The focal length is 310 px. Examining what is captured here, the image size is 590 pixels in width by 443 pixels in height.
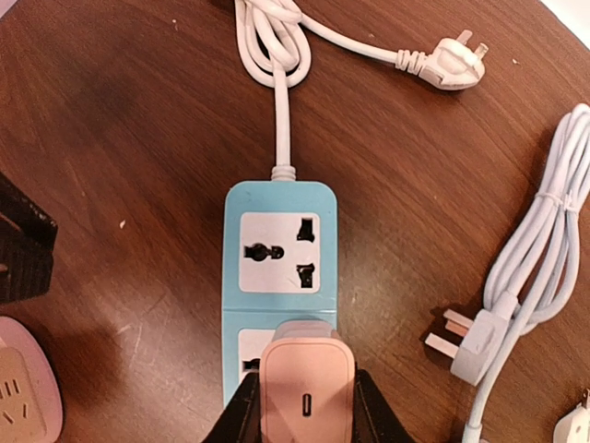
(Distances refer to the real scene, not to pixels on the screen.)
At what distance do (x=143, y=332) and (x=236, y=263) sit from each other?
0.079 m

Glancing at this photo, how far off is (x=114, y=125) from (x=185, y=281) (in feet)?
0.367

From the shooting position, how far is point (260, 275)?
127 millimetres

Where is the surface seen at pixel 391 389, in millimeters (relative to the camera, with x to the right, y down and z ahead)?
(50, 92, 148)

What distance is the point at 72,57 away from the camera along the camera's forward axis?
18.5cm

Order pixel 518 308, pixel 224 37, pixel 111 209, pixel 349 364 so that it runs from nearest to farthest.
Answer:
pixel 349 364 < pixel 518 308 < pixel 111 209 < pixel 224 37

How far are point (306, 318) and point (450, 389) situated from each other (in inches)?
4.09

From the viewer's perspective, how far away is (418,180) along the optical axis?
168 mm

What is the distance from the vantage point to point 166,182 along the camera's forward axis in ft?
0.545

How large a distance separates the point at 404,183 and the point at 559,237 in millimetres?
103

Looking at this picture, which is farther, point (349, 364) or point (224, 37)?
point (224, 37)

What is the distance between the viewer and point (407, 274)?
159 millimetres

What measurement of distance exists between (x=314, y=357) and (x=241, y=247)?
61 millimetres

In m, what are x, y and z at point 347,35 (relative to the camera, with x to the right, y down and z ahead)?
(0.032, -0.125, 0.186)

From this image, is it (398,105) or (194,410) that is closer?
(194,410)

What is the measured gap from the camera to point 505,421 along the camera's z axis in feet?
0.466

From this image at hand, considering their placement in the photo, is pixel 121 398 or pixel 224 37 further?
pixel 224 37

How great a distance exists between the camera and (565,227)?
143 mm

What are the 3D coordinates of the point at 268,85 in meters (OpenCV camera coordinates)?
(-0.018, -0.079, 0.174)

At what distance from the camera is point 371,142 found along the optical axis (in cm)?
17.2

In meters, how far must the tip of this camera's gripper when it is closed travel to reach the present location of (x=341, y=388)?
0.017

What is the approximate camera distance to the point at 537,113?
180 mm

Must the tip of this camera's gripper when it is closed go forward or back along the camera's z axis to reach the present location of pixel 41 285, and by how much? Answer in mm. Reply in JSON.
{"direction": "back", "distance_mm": 18}

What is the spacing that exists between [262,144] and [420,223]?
9.8 cm

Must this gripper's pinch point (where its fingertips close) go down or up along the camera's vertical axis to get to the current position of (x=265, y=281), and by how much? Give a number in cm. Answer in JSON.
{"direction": "up", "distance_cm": 2.9}

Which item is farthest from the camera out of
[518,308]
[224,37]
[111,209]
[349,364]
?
[224,37]

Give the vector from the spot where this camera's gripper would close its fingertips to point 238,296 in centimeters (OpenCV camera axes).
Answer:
(-2.7, -2.3, 3.3)
